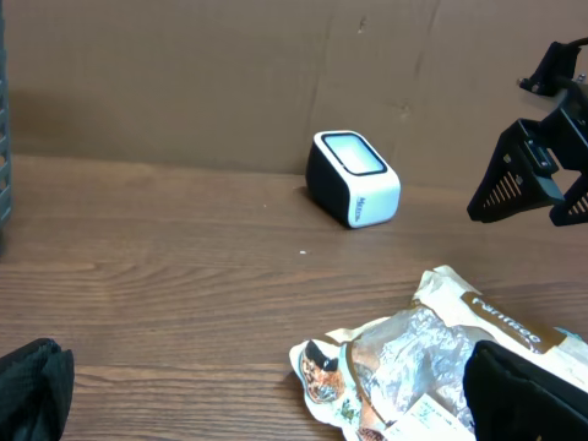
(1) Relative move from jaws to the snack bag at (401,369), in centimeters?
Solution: Right: 10.2 centimeters / down: 14.1 centimeters / forward: 13.2 centimeters.
